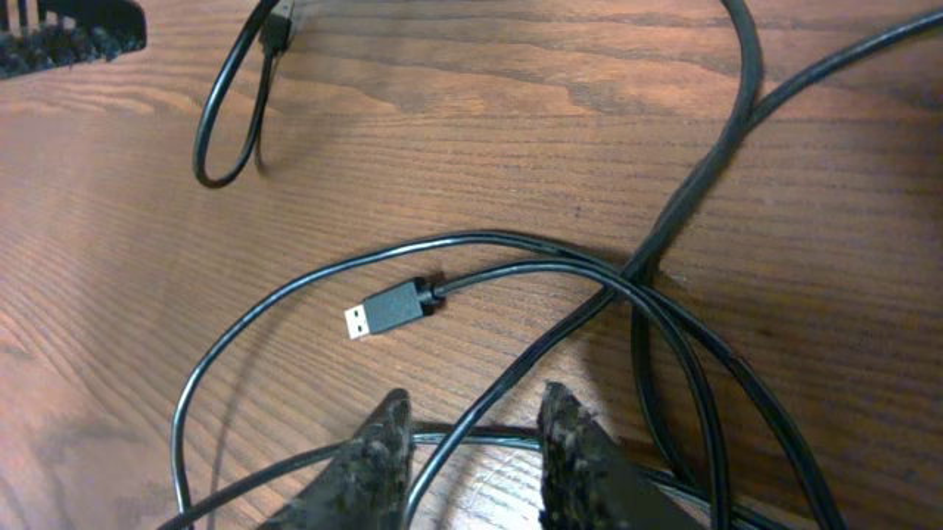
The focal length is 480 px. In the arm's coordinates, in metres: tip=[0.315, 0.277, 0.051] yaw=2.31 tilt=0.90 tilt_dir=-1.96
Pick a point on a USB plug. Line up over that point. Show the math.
USB plug: pixel (398, 306)
Going straight down, the gripper lands at: (561, 440)
Offset right in the picture ≈ -0.052 m
Offset up in the picture ≈ 0.045 m
Picture right, in the arm's axes = (cos(yaw), sin(yaw)) = (cos(2.31), sin(2.31)) = (-0.674, 0.739)
Picture up, in the arm's axes = (-sin(yaw), cos(yaw)) = (-0.739, -0.674)
Move = offset right · picture right + offset up · picture up = -0.052 · (-0.674, 0.739) + 0.045 · (-0.739, -0.674) = (0.002, -0.069) m
New position = tip + move = (0.315, 0.277) + (0.002, -0.069) = (0.317, 0.208) m
Length of the move = √(0.002² + (-0.069)²) = 0.069 m
Lined up before moving (within 0.02 m)? 0.069 ≥ 0.02, so no
